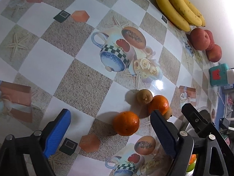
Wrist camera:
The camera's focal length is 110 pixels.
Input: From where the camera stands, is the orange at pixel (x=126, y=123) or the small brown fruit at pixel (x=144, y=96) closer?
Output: orange
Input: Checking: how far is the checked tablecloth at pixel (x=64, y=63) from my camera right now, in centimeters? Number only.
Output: 14.8
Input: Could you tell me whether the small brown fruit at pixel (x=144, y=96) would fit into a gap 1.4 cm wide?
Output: No
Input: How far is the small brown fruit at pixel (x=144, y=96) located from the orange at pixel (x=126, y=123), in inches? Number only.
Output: 2.0
